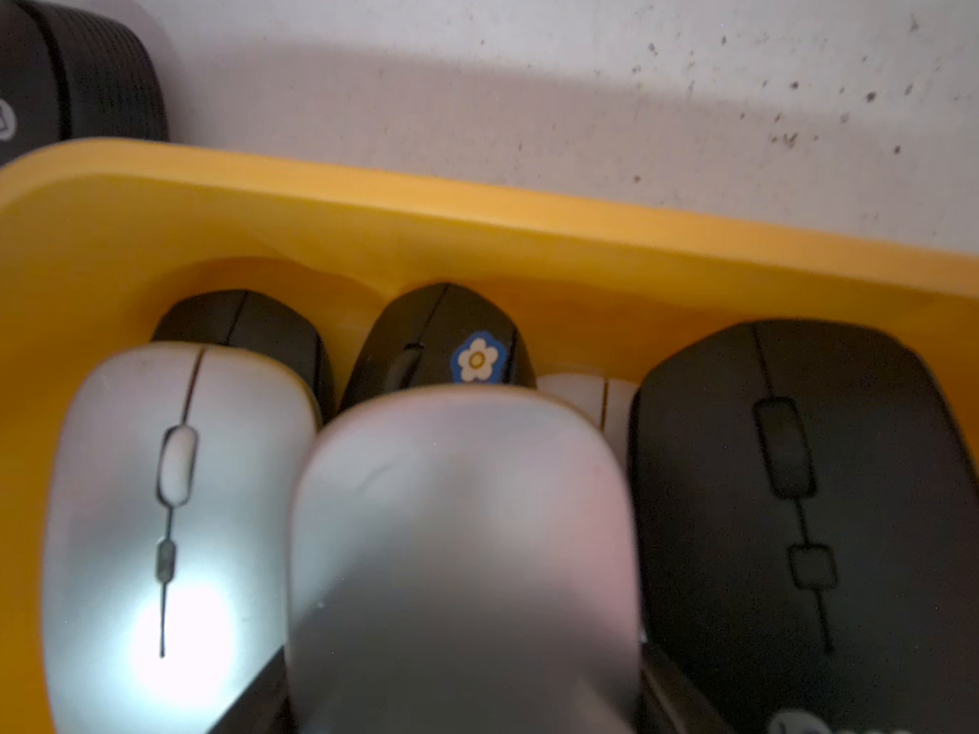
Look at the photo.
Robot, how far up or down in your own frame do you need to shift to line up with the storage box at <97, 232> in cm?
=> Up 7.2cm.
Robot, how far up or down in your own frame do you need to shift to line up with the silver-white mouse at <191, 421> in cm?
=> Up 3.8cm.
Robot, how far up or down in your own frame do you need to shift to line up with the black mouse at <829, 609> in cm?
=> Up 2.2cm.
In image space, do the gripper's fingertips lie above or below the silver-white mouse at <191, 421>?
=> Below.
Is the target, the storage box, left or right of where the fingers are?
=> Left.
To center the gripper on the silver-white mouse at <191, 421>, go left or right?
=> Left.
